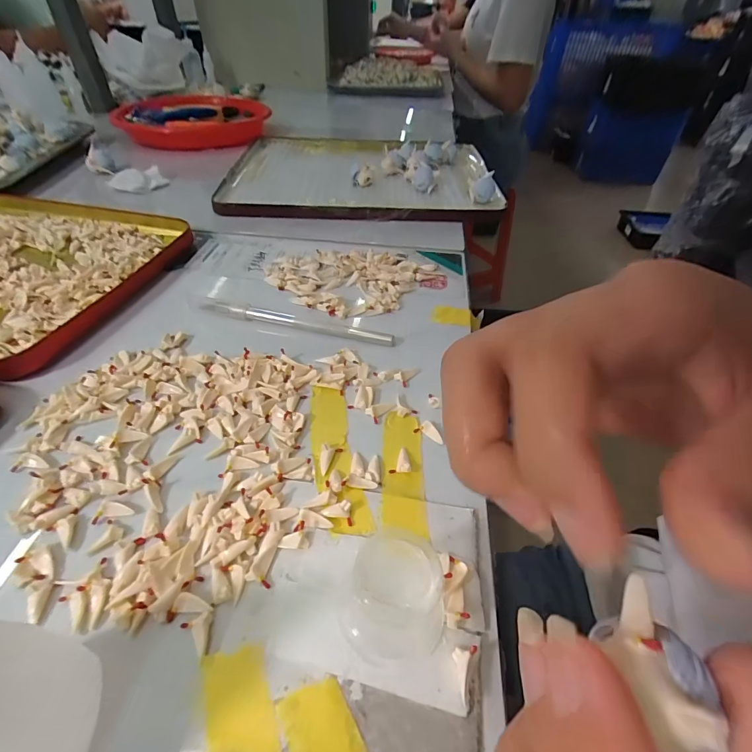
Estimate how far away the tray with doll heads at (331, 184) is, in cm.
47.2
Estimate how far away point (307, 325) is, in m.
0.267
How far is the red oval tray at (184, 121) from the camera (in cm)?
59.4
